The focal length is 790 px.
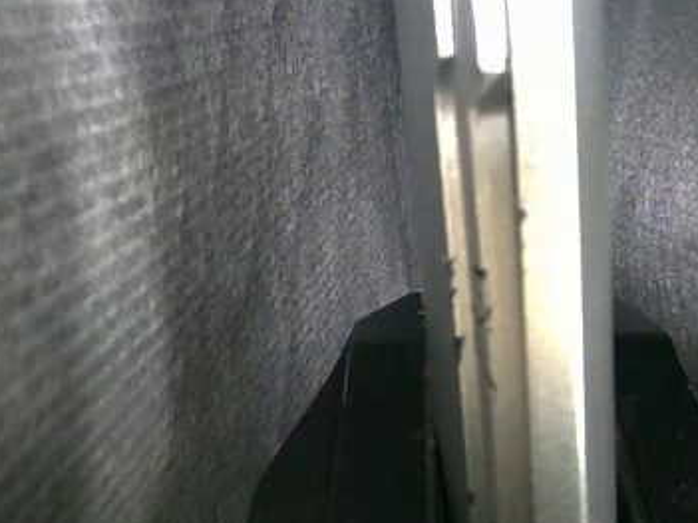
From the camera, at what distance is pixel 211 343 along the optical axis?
3.35 inches

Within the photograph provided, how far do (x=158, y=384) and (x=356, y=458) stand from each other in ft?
0.076

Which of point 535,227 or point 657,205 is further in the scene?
point 657,205

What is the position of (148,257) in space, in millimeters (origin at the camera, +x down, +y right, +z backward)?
(0, -19, -75)

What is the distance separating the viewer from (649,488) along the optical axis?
0.060m

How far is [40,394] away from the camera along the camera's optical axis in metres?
0.066

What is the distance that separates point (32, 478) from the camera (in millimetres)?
66

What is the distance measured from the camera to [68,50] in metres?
0.067

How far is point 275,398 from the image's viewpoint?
0.325 feet

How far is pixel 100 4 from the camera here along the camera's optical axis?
70mm

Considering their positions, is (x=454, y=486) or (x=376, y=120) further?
(x=376, y=120)

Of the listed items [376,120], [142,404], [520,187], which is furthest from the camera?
[376,120]

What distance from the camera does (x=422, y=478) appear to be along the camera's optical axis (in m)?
0.062

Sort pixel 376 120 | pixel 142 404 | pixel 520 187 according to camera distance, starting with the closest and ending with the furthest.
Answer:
1. pixel 520 187
2. pixel 142 404
3. pixel 376 120

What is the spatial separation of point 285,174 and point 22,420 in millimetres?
47

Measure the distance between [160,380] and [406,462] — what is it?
2.7 centimetres

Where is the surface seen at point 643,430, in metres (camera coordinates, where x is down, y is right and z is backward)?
(0.014, 0.025, -0.064)

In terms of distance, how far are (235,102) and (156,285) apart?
0.025 metres

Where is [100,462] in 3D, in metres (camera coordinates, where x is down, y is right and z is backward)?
(0.018, -0.022, -0.071)

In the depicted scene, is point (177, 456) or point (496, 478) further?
point (177, 456)

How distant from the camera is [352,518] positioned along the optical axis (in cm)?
6.0
